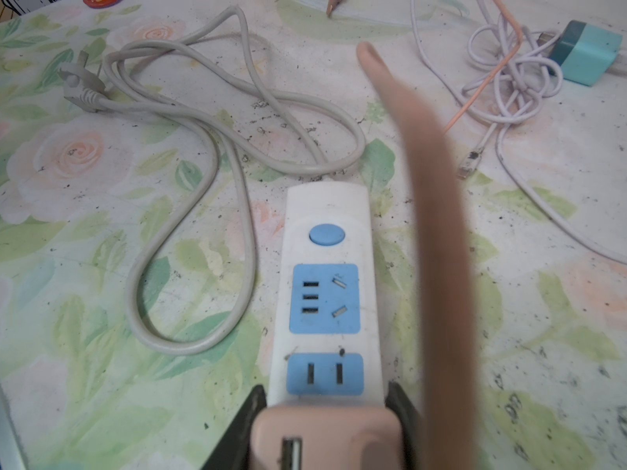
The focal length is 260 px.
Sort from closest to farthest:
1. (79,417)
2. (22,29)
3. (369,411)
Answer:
(369,411) < (79,417) < (22,29)

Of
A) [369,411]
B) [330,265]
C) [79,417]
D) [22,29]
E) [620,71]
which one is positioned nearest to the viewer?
[369,411]

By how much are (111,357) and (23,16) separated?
0.46m

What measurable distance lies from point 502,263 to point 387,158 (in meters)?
0.11

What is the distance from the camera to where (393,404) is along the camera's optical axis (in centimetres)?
7.6

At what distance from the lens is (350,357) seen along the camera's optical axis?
100 millimetres

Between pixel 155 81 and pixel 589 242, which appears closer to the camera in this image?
pixel 589 242

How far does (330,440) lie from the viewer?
0.07m

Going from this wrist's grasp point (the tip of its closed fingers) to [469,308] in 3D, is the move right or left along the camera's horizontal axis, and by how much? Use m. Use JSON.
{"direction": "right", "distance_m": 0.089}

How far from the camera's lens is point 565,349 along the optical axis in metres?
0.14

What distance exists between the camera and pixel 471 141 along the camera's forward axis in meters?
0.21

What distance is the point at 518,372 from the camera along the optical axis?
13.1 cm

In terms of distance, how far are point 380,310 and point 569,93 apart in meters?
0.26

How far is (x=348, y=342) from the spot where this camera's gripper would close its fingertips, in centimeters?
2.2

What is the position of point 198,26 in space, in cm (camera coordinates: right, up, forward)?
(-13.4, 22.9, 33.0)

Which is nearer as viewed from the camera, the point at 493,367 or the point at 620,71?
the point at 493,367

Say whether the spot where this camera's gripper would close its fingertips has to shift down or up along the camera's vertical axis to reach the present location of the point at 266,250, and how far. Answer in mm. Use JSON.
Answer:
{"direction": "up", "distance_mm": 45}

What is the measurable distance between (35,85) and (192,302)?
302 millimetres

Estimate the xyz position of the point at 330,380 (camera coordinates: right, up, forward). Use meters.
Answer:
(0.007, -0.051, 0.096)

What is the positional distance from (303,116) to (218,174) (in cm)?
9.0

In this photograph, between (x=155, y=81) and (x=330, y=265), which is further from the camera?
(x=155, y=81)

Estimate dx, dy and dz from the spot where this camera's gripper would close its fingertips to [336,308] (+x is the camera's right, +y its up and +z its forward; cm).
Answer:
(0.6, 2.5, 2.0)

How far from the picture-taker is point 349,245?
0.407 ft

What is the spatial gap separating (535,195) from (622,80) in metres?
0.18

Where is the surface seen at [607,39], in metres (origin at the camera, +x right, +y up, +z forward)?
(0.252, 0.157, 0.222)

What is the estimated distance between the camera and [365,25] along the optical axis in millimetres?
308

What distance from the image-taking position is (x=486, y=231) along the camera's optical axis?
17.3 centimetres
